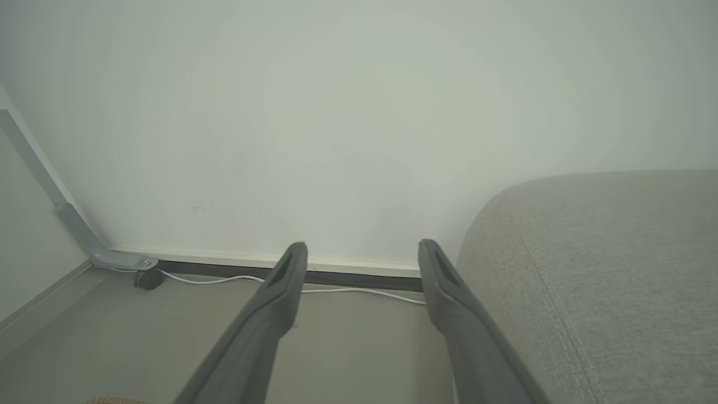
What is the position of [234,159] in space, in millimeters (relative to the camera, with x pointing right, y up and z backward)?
(-250, 129, -560)

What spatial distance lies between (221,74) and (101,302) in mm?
685

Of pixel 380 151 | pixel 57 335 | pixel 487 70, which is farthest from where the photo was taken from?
pixel 57 335

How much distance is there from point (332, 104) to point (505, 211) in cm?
31.9

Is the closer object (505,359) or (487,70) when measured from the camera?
(505,359)

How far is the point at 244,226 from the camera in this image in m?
0.660

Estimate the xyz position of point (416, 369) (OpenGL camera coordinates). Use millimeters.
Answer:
(104, -261, -490)

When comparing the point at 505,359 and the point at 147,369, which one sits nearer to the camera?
the point at 505,359

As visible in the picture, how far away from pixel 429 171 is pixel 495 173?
0.109 meters

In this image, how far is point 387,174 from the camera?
20.16 inches

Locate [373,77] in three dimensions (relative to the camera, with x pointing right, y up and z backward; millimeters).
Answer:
(25, 224, -426)

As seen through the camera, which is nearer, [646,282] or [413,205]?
[646,282]

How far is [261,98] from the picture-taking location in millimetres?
481

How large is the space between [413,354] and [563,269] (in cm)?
39.3

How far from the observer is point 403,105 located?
0.440 m

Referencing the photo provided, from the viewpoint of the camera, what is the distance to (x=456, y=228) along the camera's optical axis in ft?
1.789

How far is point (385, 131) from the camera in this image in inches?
18.45

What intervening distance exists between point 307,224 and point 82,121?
536mm

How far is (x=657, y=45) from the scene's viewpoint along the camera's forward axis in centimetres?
32.6

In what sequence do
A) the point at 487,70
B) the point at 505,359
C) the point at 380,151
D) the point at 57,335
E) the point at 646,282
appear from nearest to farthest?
the point at 505,359 → the point at 646,282 → the point at 487,70 → the point at 380,151 → the point at 57,335

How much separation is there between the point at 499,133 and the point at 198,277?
80.2 centimetres

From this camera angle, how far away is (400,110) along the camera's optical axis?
0.446 metres

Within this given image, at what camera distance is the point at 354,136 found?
48.4 cm
